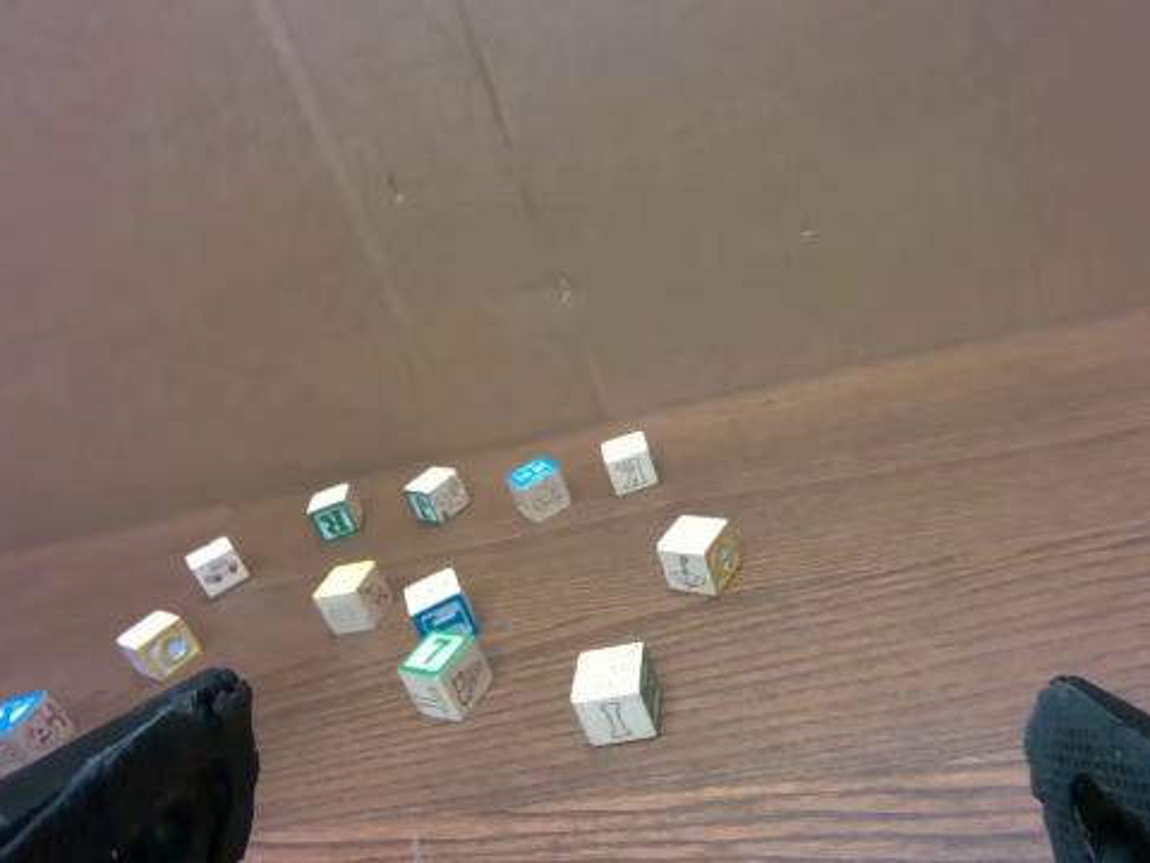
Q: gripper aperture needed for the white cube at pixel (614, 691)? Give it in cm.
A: 3.6 centimeters.
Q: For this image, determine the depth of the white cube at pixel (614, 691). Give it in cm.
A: 32.5 centimeters.
